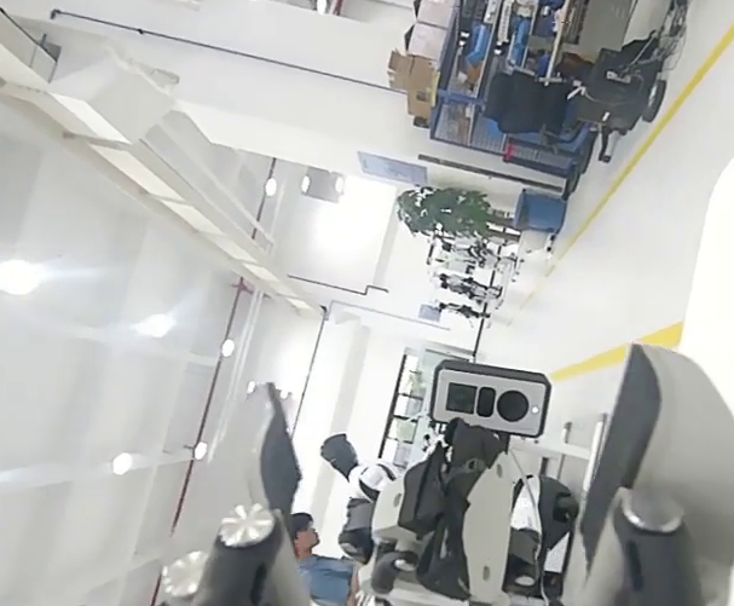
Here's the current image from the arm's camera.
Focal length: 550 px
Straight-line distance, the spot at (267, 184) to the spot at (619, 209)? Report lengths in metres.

around 5.628 metres

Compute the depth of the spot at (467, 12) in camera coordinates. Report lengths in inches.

around 200.7 inches

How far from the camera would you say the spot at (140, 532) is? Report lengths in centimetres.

around 676.0 centimetres

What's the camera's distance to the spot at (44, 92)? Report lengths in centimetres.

around 554.8 centimetres

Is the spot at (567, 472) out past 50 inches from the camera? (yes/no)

yes

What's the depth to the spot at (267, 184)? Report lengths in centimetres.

around 826.3 centimetres

